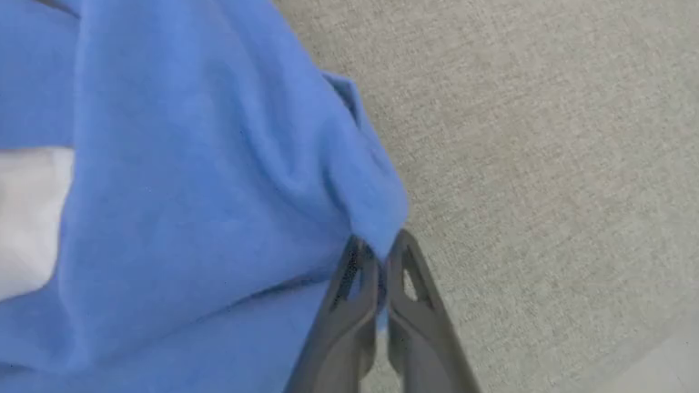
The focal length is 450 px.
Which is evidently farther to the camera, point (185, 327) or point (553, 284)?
point (553, 284)

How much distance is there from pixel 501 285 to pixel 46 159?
147 mm

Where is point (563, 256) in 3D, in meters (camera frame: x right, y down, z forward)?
(0.077, 0.022, 0.157)

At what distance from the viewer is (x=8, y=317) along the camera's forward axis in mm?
122

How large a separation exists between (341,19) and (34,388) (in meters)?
0.15

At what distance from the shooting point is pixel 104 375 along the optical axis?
12.0 cm

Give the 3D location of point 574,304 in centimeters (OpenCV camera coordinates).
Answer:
(7.9, 3.8, 15.4)

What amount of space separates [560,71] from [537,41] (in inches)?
0.61

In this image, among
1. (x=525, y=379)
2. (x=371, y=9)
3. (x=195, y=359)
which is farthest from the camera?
(x=371, y=9)

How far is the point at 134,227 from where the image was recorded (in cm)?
11.7

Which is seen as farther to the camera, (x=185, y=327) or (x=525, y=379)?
(x=525, y=379)

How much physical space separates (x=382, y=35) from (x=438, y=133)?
4.3cm

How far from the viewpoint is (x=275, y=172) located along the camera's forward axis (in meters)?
0.12

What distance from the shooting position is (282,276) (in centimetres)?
12.6

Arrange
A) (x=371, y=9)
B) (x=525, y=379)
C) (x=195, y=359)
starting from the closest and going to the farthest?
1. (x=195, y=359)
2. (x=525, y=379)
3. (x=371, y=9)

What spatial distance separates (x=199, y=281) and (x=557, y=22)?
0.17 m

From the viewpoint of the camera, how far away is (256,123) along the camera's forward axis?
12.2cm

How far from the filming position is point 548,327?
15.1cm

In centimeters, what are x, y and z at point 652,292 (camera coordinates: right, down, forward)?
(11.2, 3.6, 15.9)

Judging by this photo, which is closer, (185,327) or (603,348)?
(185,327)

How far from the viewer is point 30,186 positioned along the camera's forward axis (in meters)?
0.13

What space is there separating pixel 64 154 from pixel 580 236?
171mm

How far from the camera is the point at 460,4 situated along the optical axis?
0.18 meters
